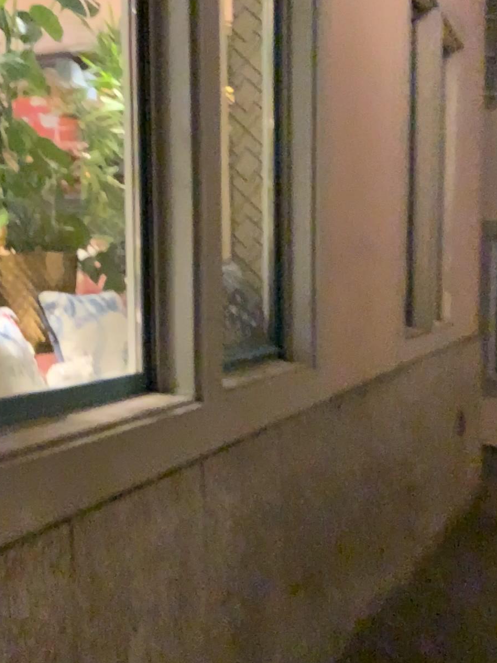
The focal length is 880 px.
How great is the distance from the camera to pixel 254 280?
126 inches

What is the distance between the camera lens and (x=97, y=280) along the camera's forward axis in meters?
2.92

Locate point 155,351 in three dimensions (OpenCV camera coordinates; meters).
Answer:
(-0.25, 0.05, 2.38)

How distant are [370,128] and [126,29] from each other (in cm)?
184

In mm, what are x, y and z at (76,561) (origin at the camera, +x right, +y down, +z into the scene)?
(-341, 458, 1749)

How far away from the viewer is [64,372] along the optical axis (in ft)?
7.16

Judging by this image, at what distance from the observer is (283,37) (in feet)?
10.8

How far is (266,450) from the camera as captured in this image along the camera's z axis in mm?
2765

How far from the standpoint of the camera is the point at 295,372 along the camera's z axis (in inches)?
121

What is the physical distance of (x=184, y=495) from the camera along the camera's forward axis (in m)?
2.23

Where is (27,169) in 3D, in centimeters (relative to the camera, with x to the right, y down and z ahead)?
(-62, -45, 251)

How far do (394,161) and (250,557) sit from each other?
2496 millimetres

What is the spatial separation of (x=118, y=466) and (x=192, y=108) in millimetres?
992

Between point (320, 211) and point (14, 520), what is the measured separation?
2083 mm

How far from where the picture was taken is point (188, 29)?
7.69ft

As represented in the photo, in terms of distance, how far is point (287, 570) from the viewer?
9.63ft
